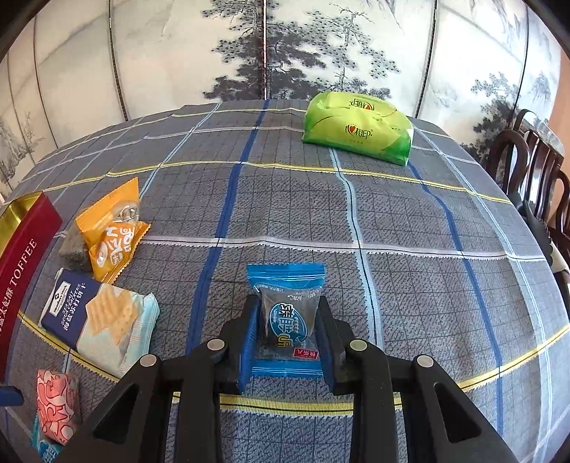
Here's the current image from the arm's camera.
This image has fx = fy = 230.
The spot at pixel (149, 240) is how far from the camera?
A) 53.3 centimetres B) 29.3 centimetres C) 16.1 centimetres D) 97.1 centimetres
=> C
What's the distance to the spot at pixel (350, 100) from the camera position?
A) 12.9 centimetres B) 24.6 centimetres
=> B
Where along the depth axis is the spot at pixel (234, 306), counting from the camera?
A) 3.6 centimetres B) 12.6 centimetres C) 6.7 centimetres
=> B
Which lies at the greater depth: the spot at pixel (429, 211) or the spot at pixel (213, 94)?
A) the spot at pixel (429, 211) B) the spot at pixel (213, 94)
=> B
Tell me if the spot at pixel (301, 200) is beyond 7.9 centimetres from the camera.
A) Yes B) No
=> A
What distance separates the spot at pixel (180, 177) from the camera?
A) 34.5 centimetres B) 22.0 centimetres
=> B
